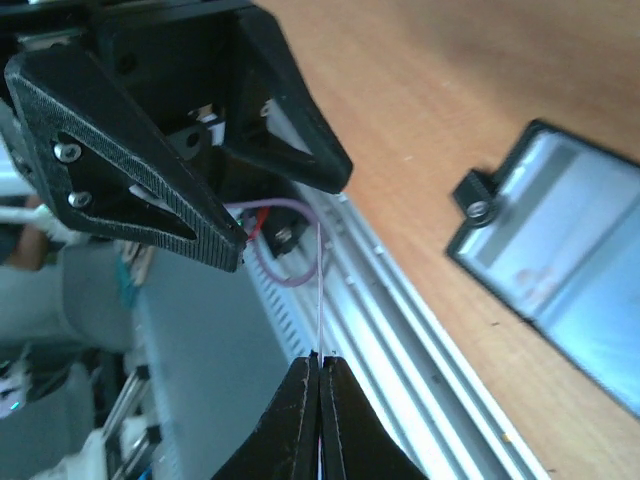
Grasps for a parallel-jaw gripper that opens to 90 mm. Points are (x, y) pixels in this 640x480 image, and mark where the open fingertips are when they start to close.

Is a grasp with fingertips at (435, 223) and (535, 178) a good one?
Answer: Yes

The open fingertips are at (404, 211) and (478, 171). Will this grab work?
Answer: No

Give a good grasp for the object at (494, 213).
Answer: [[449, 214], [513, 181]]

